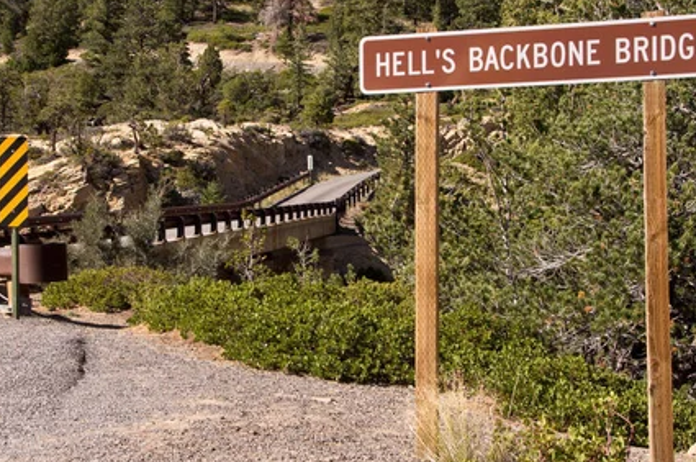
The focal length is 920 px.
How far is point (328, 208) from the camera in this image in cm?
3727

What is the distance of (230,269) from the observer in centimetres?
2163

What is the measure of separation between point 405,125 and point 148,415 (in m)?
23.0

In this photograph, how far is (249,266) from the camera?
17.6 m

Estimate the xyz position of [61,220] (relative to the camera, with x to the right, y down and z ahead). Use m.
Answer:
(-6.49, -0.24, 20.71)

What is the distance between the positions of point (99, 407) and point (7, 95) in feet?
157

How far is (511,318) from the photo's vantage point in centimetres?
1082

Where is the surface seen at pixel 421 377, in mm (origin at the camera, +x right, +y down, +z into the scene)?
(434, 864, 5430)

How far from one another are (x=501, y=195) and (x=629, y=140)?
7.26 feet

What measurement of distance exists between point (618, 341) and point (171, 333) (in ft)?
17.0

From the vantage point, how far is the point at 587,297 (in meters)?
10.2

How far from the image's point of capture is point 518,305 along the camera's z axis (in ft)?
36.6

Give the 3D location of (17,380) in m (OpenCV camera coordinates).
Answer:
(-2.78, 1.26, 7.70)

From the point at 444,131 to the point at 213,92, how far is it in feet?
84.2

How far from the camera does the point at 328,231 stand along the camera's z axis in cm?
3578

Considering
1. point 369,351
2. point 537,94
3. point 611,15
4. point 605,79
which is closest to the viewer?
point 605,79

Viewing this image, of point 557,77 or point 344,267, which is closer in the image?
point 557,77

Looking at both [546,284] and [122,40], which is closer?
[546,284]

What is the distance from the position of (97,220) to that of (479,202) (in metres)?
7.17

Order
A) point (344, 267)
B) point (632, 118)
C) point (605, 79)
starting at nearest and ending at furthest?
point (605, 79), point (632, 118), point (344, 267)

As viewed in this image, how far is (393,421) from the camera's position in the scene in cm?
674

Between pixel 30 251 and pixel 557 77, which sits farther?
pixel 30 251

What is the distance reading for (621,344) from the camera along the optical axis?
1071 cm
